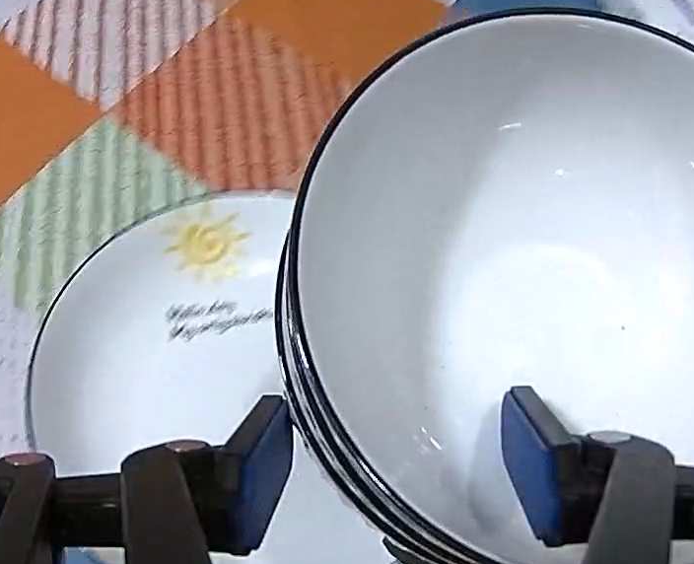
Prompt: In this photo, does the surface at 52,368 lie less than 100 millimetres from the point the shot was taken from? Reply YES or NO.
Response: NO.

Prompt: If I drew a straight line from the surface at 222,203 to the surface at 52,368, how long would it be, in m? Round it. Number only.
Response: 0.11

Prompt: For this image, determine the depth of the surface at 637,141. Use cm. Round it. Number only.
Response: 16

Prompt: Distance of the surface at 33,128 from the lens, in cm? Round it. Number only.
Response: 42

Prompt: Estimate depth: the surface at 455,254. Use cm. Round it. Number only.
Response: 16

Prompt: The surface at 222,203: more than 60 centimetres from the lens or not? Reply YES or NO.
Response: NO.

